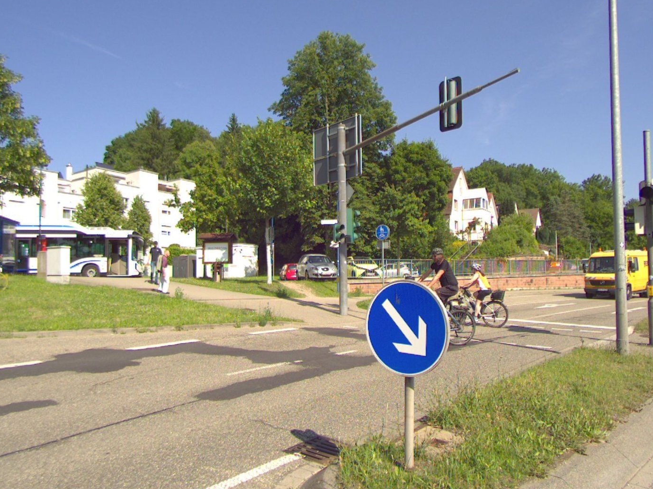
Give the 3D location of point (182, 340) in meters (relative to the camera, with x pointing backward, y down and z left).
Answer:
(-9.11, 1.84, 2.87)

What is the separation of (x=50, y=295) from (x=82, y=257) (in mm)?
12195

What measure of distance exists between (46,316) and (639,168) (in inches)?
552

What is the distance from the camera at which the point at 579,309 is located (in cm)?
1718

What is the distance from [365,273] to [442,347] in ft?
51.9

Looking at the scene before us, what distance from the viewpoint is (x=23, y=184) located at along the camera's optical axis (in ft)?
56.8

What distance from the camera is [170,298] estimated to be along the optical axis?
14974 mm

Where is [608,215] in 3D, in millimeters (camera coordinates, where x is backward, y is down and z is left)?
(-7886, -457, -4640)

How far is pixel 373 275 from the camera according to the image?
26527mm

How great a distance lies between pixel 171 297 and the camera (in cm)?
1556

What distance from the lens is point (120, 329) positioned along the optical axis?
419 inches

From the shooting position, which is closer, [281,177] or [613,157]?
[613,157]

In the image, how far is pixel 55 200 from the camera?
51.7m

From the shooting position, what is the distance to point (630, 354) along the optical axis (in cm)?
737

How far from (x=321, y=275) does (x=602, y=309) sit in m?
13.2

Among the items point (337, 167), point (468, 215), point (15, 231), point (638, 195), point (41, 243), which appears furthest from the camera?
point (468, 215)

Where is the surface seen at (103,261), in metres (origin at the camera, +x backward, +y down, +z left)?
(-25.39, 0.91, 12.38)

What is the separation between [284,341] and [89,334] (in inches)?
179

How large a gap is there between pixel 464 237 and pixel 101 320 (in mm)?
41843

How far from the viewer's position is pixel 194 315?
12262 millimetres

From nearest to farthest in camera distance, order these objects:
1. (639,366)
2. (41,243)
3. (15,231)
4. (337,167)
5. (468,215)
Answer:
(639,366) → (337,167) → (41,243) → (15,231) → (468,215)

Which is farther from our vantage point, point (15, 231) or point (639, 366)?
point (15, 231)

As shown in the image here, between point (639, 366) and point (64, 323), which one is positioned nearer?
point (639, 366)
